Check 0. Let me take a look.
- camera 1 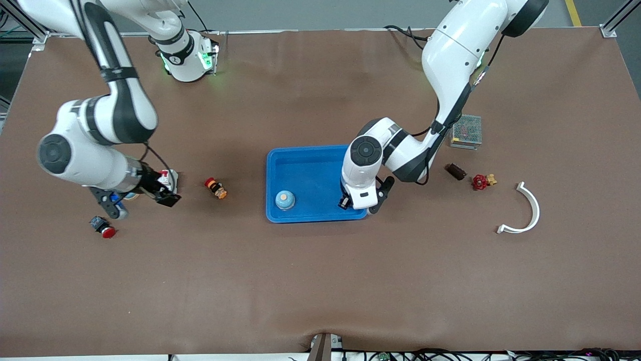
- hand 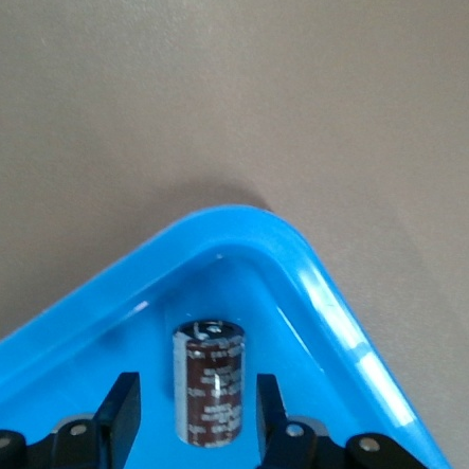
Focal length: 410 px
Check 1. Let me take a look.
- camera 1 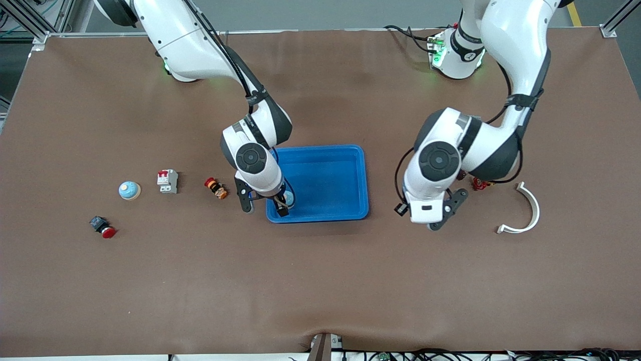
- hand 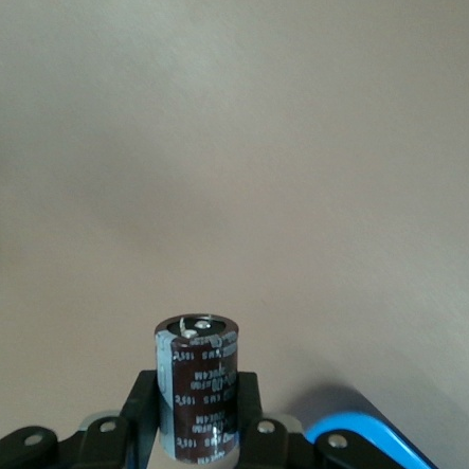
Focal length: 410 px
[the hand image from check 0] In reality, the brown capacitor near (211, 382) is 2.8 cm wide.
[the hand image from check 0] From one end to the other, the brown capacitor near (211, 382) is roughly 5.2 cm.
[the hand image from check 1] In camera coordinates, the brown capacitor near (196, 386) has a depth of 14.2 cm.
